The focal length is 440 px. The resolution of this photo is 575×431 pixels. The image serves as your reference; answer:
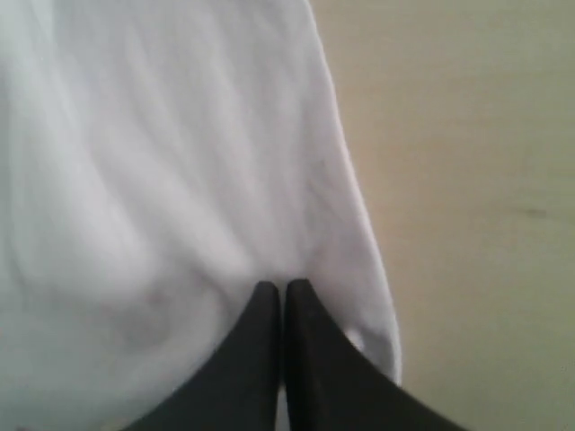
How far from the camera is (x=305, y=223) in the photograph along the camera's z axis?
4.90 inches

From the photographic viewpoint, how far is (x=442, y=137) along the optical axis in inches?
4.63

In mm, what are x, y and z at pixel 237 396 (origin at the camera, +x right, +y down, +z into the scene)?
(-8, 31, 69)

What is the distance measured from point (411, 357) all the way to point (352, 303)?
0.85 inches

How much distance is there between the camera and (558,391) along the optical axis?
112 mm

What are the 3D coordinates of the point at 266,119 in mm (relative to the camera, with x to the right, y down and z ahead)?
(-6, -22, 126)

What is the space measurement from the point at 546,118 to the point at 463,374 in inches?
2.73

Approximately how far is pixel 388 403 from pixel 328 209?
64mm

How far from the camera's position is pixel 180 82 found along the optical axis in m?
0.13

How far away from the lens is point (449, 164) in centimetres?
11.7

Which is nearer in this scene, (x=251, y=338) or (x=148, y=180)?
(x=251, y=338)

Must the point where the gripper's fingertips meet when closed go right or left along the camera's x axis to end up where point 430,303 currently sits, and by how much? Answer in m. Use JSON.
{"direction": "right", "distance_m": 0.037}

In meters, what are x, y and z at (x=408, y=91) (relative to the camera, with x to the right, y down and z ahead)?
(0.033, -0.029, 0.120)

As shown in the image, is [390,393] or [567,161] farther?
[567,161]

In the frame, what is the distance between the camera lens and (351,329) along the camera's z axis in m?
0.12

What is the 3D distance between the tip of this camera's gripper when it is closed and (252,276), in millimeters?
17

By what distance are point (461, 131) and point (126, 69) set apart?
0.10 metres

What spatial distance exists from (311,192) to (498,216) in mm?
49

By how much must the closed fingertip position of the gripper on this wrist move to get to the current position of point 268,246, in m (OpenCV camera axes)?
(-0.007, -0.020, 0.006)

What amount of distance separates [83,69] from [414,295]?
0.383ft

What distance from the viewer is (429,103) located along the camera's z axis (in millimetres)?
118

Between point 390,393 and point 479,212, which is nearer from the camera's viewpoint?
point 390,393

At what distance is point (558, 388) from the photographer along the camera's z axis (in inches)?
4.40

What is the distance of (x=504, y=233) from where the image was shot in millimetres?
114
